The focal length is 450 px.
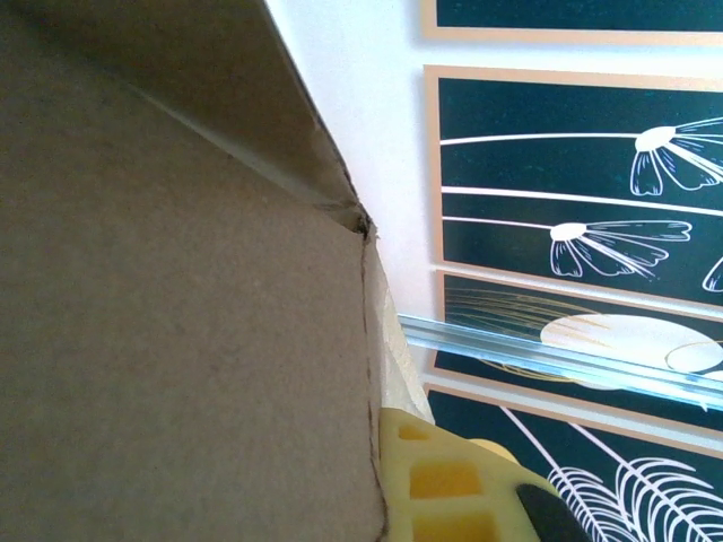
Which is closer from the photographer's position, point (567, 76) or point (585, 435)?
point (567, 76)

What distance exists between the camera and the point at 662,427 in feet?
2.41

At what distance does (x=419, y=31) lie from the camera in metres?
0.31

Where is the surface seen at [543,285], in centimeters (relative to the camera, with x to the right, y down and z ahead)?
(24.7, 1.5, 59.7)

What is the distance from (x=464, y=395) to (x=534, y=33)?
651 mm

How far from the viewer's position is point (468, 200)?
0.47 metres

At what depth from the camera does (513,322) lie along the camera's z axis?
0.74 meters

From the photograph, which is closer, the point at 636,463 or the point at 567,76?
the point at 567,76

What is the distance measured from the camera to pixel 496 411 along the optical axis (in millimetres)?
791

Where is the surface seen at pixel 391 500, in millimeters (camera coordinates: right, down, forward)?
(4, 31, 60)

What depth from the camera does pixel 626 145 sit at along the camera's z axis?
35.0 cm

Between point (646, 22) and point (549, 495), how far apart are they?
30.8cm

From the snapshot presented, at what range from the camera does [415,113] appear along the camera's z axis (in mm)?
379

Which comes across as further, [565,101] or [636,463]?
[636,463]

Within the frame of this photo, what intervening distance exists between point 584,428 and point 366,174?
597mm

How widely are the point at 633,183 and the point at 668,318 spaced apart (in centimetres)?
29.9

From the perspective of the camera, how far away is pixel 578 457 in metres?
0.74
